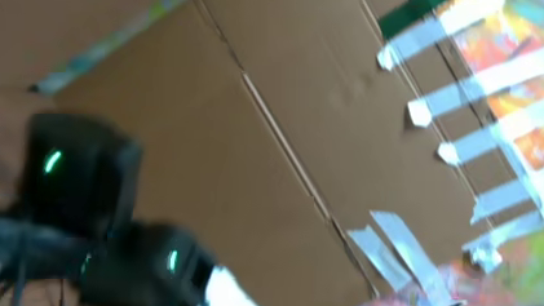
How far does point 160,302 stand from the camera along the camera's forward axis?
0.29m

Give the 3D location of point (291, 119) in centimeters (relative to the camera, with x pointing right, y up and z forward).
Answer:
(4.6, 7.4, 95.3)

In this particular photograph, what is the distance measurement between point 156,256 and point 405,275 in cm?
75.3

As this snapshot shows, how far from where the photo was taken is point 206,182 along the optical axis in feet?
3.33

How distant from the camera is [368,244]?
932 millimetres

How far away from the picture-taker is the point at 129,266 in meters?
0.29

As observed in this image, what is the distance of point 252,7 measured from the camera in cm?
95.7

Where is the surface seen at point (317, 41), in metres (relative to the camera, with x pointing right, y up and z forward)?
(0.101, 0.240, 0.926)

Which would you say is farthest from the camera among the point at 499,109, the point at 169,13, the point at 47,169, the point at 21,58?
the point at 169,13

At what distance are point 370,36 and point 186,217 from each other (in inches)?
23.44

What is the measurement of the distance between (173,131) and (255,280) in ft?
1.33

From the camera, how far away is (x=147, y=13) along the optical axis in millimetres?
1005

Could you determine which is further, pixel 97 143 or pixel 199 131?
pixel 199 131

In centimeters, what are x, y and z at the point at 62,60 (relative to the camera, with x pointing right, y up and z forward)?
(-46.2, 20.5, 100.0)

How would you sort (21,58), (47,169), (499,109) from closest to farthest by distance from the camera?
(47,169) < (499,109) < (21,58)

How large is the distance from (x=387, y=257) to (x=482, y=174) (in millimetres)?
279

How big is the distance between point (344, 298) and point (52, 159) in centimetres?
82.0

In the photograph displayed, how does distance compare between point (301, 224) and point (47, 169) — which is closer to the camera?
point (47, 169)

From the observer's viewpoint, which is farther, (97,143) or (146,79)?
(146,79)

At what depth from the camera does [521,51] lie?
82.8 cm

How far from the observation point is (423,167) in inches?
35.09

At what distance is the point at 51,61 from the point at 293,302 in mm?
769

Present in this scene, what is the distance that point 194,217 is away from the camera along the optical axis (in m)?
1.03
